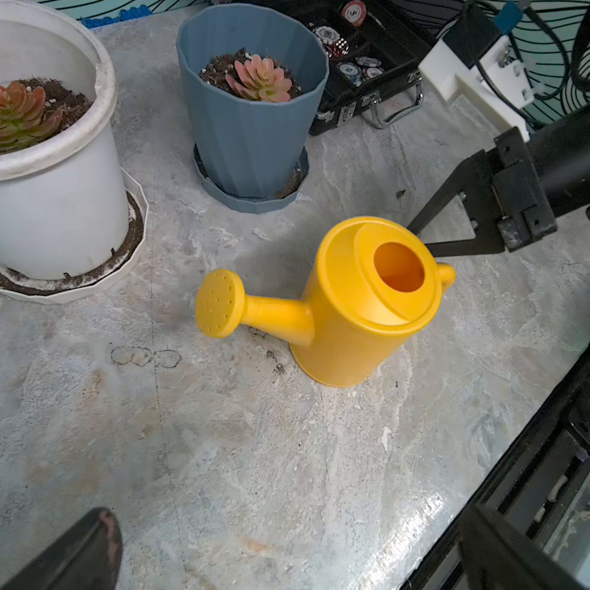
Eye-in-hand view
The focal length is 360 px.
**how far is the yellow watering can in front of gripper along the direction its pointing
(Unit: m) Leave out the unit.**
0.164

**How far do I shift left or right to line up with the succulent at (6, 111) in m?**
left 0.207

**Please report the left/right offset of the yellow watering can from the gripper. (Unit: m)**
right 0.059

**Operator here: in the gripper camera, should I jog up or down to aim at the succulent at (6, 111)?**
up

**Tell me whether the jaws would still fall short of the succulent at (6, 111) once pushed 0.3 m along their axis.**
Nope.

